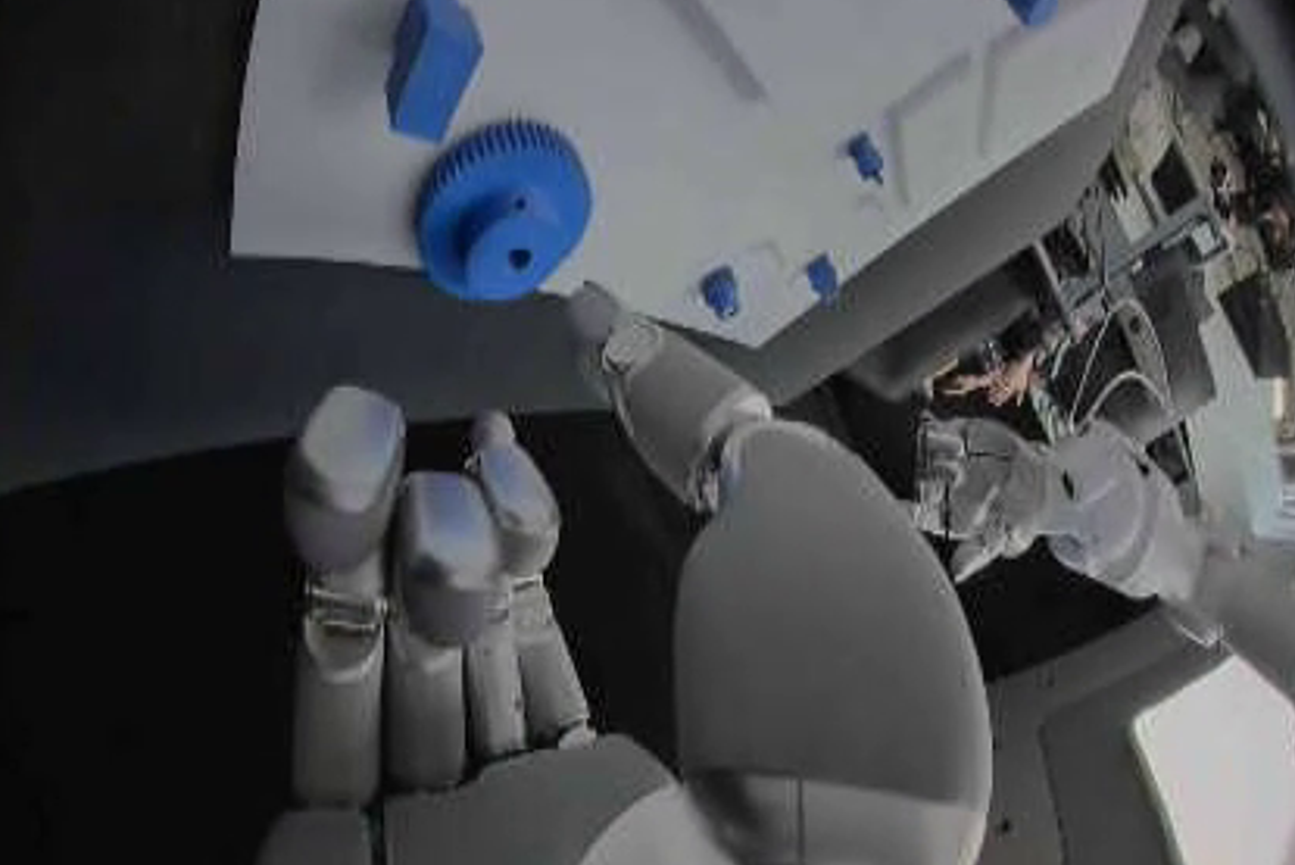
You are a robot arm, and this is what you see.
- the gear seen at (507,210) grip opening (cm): 6.1
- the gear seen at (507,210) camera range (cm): 11.8
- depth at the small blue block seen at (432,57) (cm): 6.0
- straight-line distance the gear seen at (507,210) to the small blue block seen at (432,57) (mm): 58
